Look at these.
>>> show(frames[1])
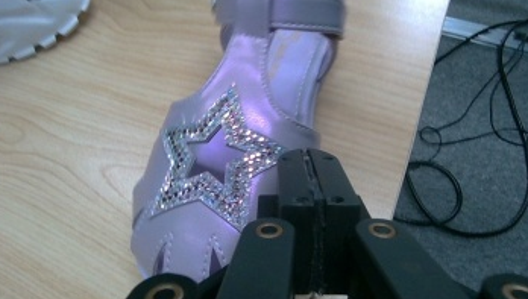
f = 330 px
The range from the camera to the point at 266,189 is 4.2 inches.
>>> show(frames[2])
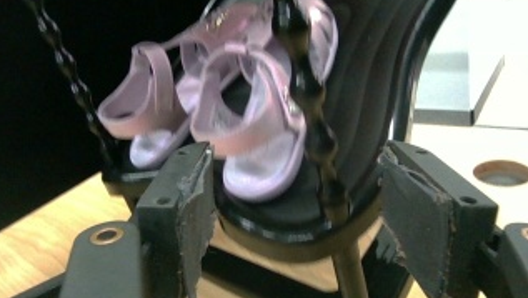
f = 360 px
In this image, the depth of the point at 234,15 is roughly 11.7 inches.
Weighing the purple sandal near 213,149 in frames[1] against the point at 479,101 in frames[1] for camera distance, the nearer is the purple sandal near 213,149 in frames[1].
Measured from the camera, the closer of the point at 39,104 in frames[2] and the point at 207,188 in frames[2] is the point at 207,188 in frames[2].
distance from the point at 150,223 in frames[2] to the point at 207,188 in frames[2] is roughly 0.9 inches
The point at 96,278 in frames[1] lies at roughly 5.4 inches from the camera.
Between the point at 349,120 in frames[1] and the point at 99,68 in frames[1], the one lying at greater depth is the point at 99,68 in frames[1].
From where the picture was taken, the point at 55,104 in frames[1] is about 7.5 inches away.
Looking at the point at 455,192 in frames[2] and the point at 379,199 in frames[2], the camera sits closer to the point at 455,192 in frames[2].
